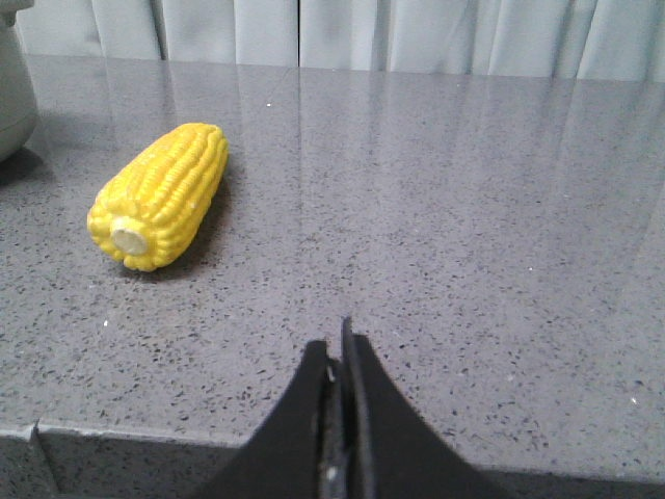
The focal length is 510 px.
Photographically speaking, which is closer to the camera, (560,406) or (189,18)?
(560,406)

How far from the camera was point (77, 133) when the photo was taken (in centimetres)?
46.2

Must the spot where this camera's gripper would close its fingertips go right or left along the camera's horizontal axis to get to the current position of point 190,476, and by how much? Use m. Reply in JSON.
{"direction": "left", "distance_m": 0.053}

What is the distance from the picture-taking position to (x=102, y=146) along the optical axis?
17.21 inches

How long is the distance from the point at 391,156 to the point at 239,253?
7.59 inches

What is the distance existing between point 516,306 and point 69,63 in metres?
0.692

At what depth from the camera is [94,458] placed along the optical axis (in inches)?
7.35

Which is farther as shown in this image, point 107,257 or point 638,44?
point 638,44

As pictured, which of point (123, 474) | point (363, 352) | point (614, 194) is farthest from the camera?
point (614, 194)

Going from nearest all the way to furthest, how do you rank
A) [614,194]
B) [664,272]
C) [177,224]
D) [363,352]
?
1. [363,352]
2. [177,224]
3. [664,272]
4. [614,194]

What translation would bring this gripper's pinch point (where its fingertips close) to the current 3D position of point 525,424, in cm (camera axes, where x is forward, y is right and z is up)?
(7.6, 7.0, -3.8)

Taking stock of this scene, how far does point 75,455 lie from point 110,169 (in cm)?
25.5

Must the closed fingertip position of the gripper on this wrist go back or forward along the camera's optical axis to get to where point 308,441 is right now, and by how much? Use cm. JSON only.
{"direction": "back", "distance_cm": 4.2}

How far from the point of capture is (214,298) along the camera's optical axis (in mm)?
255

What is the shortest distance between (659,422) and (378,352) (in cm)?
10.9

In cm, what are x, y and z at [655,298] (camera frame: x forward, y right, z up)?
(26.4, 16.7, -3.1)

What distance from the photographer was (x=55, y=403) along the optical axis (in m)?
0.195

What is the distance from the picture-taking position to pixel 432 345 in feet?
0.750

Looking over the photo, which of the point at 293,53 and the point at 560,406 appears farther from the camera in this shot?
the point at 293,53

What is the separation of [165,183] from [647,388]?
9.43 inches

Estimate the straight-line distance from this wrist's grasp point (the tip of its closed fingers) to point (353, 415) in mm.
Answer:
31

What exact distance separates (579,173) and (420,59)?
1.230 ft

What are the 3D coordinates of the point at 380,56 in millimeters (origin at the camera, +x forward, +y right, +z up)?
(731, 73, 257)

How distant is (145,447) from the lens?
18.4 centimetres

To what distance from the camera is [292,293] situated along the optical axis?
0.851 ft

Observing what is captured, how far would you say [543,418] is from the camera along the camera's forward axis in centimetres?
19.5

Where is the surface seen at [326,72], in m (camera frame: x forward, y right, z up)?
(0.713, -0.003, 0.229)
